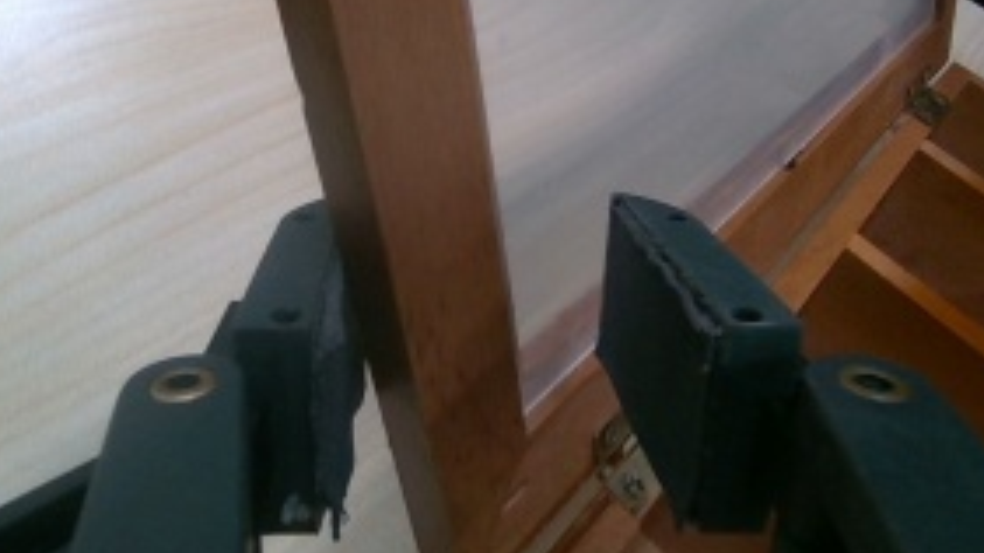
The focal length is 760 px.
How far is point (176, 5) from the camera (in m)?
0.25
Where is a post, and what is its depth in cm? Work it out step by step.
Location: (414, 180)
Endpoints: (331, 199), (492, 162)
Size in the image = √((492 − 331)² + (199 − 162)²) = 165 px
Real size ≈ 1.8 cm
Distance from the camera = focal length × real size ÷ size in the image = 760 × 1.8 ÷ 165 = 8.3 cm
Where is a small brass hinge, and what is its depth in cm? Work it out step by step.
Location: (614, 467)
Endpoints: (603, 432), (644, 509)
Size in the image = √((644 − 603)² + (509 − 432)²) = 87 px
Real size ≈ 1.1 cm
Distance from the camera = focal length × real size ÷ size in the image = 760 × 1.1 ÷ 87 = 9.6 cm
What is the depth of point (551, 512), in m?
0.10
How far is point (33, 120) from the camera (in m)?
0.20
